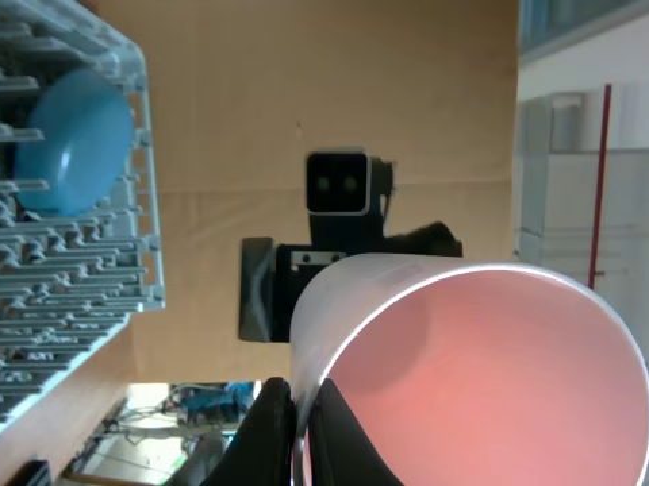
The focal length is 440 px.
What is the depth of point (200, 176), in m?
0.85
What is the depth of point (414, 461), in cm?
12.9
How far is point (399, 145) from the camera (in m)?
0.83
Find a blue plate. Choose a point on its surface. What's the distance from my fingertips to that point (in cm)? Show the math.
Where the fingertips would meet: at (294, 399), depth ~ 9.5 cm
Blue plate: at (81, 114), depth ~ 50.3 cm
Forward = object depth - fingertip depth = 50.3 - 9.5 = 40.8 cm
Right of the fingertips ~ -25.0 cm
Down from the fingertips ~ -18.4 cm
Total distance = sqrt(forward**2 + right**2 + down**2) = sqrt(40.8**2 + (-25.0)**2 + (-18.4)**2) = 51.3 cm
